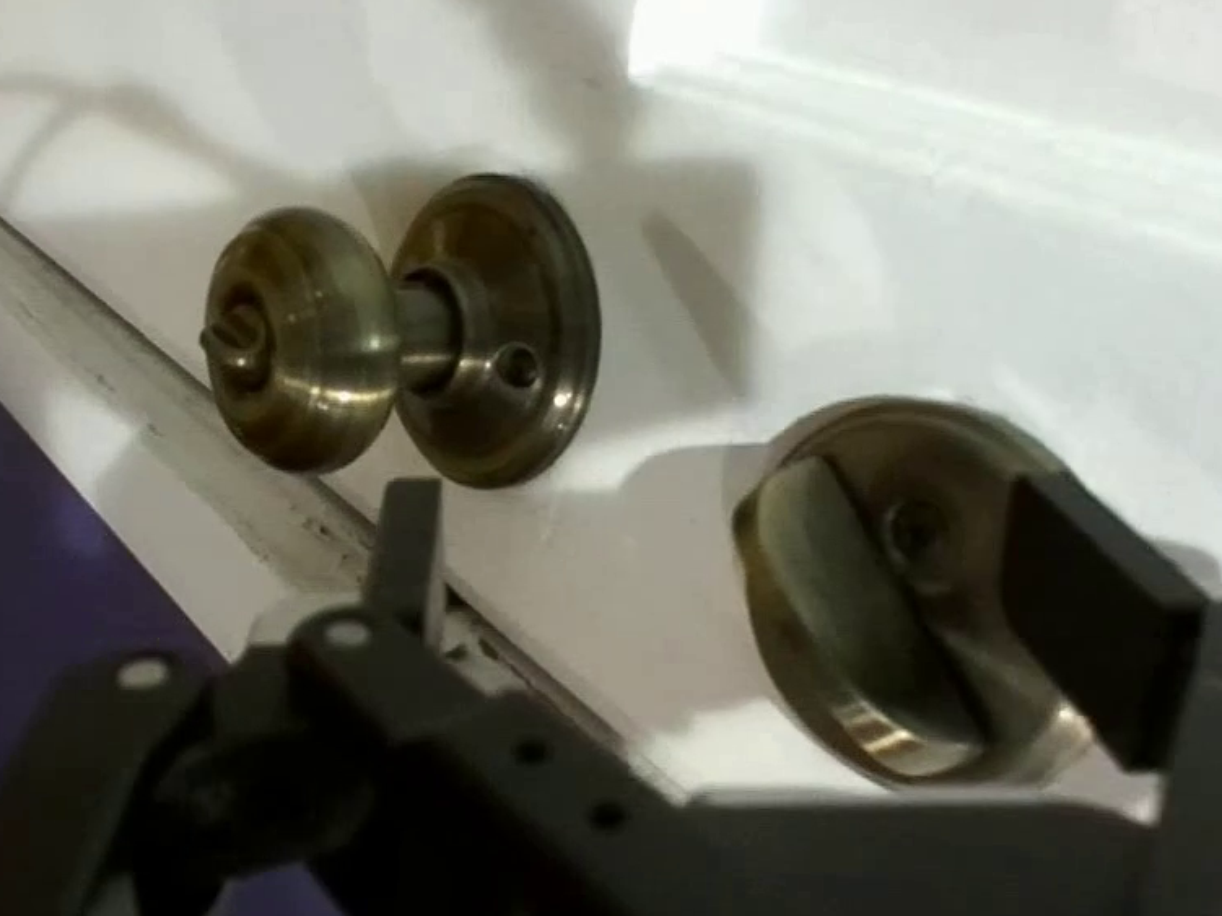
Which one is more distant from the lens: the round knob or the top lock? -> The round knob
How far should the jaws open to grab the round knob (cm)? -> Roughly 3.7 centimeters
